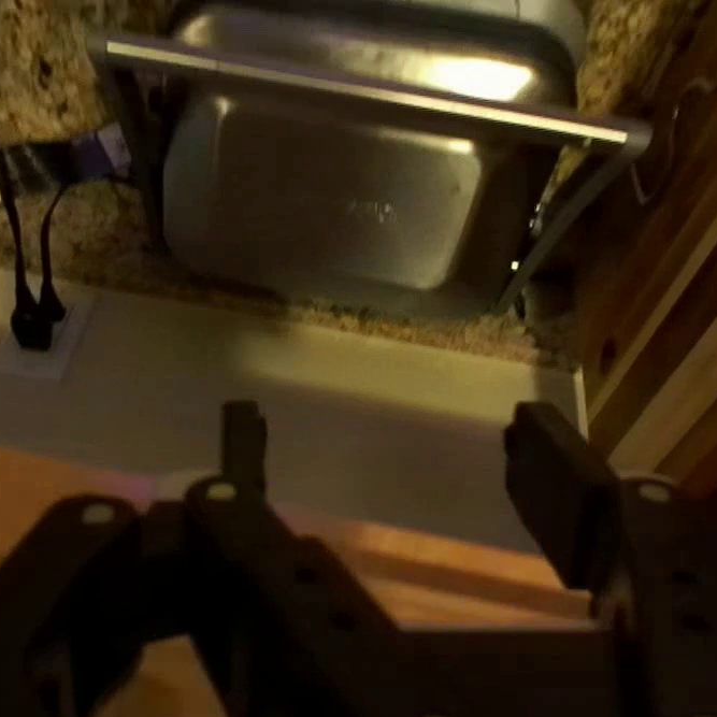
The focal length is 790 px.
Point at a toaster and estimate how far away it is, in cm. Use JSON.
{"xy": [349, 127], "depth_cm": 52.6}
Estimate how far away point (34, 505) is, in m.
0.28
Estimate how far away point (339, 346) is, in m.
0.75
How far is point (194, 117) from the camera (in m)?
0.55
